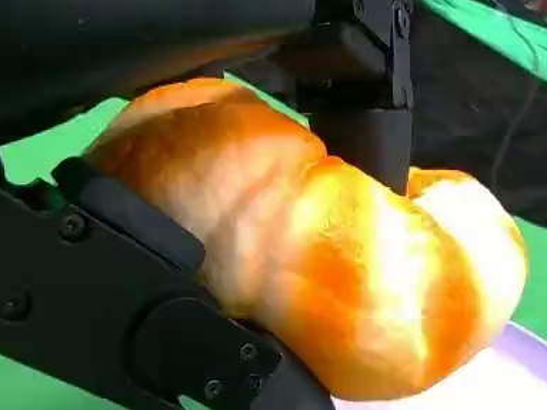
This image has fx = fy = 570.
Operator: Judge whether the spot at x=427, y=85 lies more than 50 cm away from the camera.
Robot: yes
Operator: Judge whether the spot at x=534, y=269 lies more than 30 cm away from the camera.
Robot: yes
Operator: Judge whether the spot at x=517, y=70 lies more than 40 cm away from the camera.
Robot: yes
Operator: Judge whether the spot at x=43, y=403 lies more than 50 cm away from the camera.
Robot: no
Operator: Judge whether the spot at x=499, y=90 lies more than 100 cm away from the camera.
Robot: no
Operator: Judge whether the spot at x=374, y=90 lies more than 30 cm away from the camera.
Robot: no
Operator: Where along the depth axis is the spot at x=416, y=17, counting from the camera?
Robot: Around 85.1 cm.
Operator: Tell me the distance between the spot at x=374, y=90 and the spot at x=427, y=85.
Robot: Roughly 80.7 cm.
